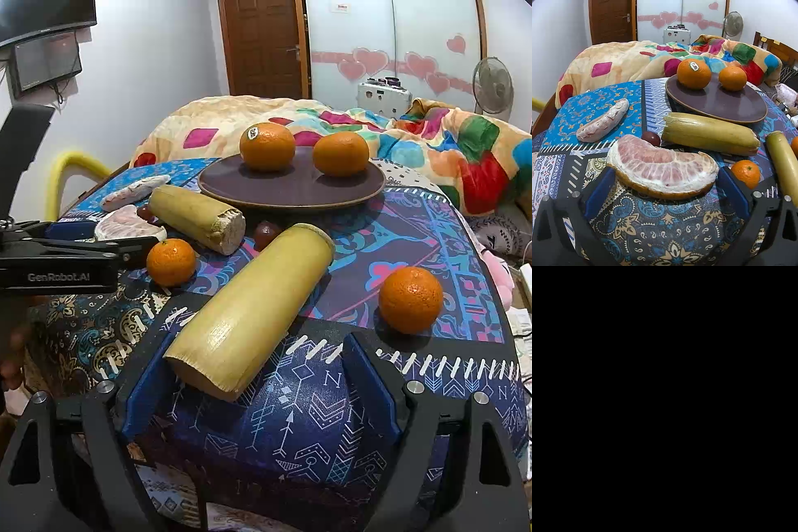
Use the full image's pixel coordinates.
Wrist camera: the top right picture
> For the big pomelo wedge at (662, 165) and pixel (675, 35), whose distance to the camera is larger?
pixel (675, 35)
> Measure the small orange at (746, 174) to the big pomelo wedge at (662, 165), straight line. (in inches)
3
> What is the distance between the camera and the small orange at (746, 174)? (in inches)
4
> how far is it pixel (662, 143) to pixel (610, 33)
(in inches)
107
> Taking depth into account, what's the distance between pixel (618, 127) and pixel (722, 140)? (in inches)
5
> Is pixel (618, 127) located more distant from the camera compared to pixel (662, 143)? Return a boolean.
True
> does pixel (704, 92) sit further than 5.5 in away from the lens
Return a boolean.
True
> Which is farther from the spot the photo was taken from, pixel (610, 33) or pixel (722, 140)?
pixel (610, 33)
